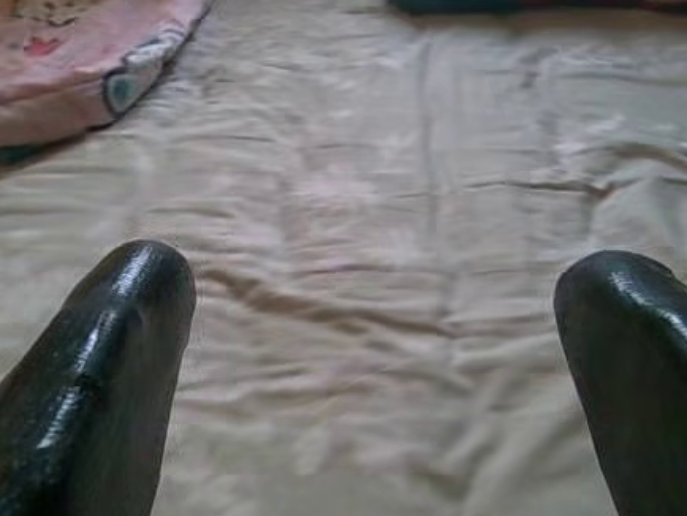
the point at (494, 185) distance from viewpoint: 0.600 m
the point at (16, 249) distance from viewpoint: 0.518 m
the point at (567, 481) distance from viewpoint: 0.352 m
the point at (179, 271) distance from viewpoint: 0.099 m
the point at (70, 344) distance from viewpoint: 0.068 m
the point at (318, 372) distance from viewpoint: 0.416 m
